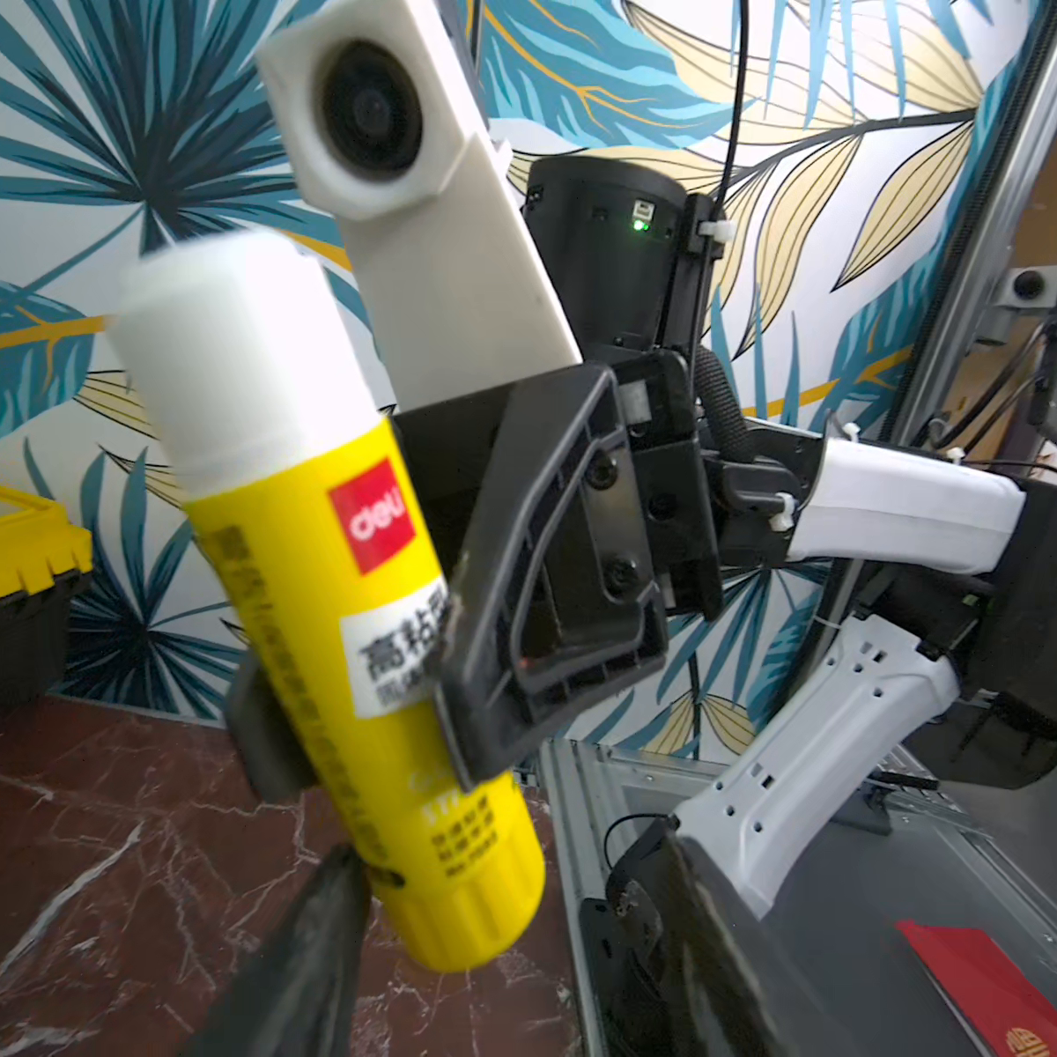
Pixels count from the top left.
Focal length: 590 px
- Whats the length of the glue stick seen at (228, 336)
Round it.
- 9 centimeters
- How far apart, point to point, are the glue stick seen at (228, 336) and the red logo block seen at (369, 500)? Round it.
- 2 centimeters
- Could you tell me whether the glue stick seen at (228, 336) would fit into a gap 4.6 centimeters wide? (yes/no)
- yes
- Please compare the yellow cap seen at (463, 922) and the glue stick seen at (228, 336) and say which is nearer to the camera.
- the glue stick
